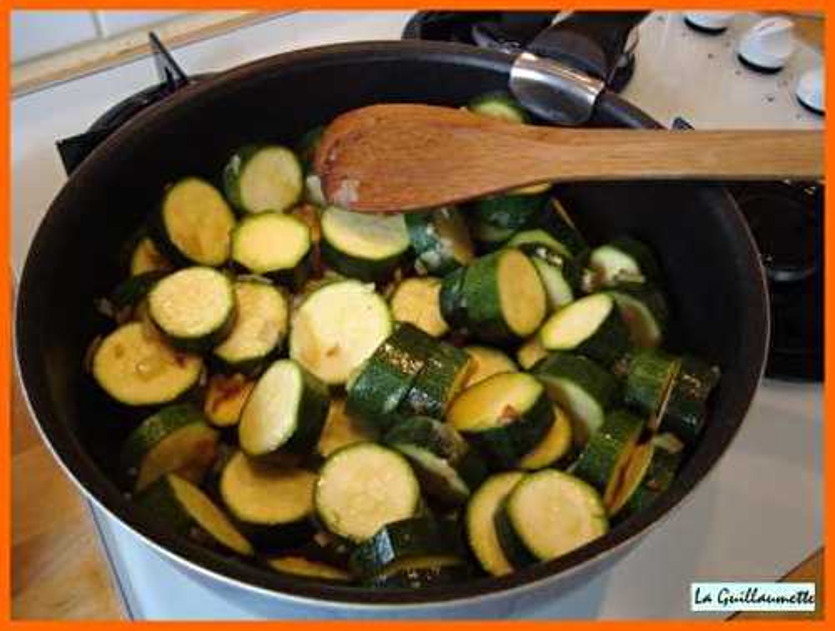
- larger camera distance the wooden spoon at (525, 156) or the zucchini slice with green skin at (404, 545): The wooden spoon
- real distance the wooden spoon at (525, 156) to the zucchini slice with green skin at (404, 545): 15.7 cm
